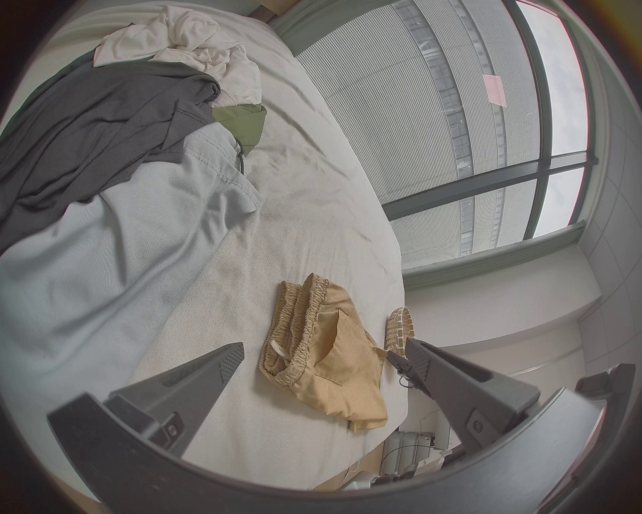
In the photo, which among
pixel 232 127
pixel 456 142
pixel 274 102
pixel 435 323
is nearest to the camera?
pixel 232 127

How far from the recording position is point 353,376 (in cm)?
32.6

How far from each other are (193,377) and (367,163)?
4.626 feet

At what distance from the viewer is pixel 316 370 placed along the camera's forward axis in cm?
24.2

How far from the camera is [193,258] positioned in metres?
0.149

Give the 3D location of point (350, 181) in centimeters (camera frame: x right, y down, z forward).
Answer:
(12.5, -31.2, 66.8)

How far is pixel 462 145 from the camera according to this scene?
895 mm

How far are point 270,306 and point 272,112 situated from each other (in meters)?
0.417

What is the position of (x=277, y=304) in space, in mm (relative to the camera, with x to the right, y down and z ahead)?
(-62, 68, 241)

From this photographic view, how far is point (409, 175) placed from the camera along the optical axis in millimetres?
1192

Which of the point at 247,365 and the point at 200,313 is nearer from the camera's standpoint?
the point at 200,313

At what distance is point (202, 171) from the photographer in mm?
154

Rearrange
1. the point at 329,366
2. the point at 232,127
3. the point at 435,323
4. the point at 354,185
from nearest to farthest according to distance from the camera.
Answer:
the point at 232,127
the point at 329,366
the point at 354,185
the point at 435,323

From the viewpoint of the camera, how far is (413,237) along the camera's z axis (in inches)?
61.14

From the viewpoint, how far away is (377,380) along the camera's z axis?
388mm

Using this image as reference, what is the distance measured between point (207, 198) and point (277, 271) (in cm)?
14.2

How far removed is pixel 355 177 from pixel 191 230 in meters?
0.761

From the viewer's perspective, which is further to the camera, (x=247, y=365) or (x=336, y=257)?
(x=336, y=257)

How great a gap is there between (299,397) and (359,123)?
4.396 feet

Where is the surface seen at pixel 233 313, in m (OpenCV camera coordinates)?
(-0.101, 0.065, 0.184)

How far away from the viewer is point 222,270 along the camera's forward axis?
18.6 centimetres

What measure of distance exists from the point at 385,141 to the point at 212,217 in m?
1.271

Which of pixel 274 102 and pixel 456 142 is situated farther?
pixel 456 142
